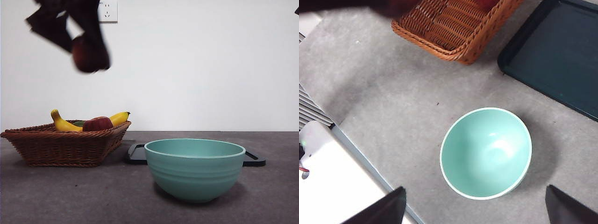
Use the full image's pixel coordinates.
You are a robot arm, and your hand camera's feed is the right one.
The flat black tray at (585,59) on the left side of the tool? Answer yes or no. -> No
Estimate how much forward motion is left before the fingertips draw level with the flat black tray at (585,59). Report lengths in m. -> 0.28 metres
